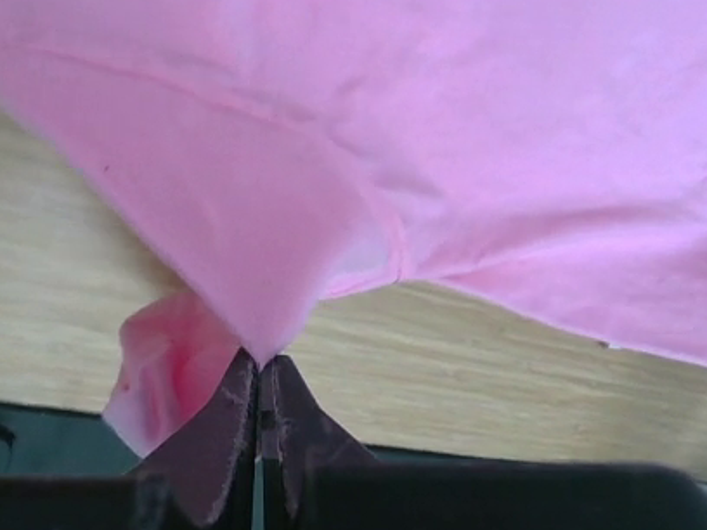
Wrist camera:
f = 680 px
- What distance is point <617, 151> from the camera at? Write numbers in words.
- Fifteen inches.
- Distance of point <543, 291> from the lens? Write numbers in words.
- Sixteen inches.
- Where along the depth axis is point <577, 73>, counting from the camera? Write numbers in words.
- Fourteen inches.
- Identify whichever of point <333, 116> and point <546, 210> lies farther from the camera.
- Point <546, 210>.
- What's the depth to point <503, 111>? Write numbers in words.
- Thirteen inches.
- What's the as-the-crow-flies distance from point <577, 73> to point <333, 116>? Write numbers in words.
- Five inches.
- Need depth of point <444, 160> from the camera. Write numbers in words.
- Thirteen inches.
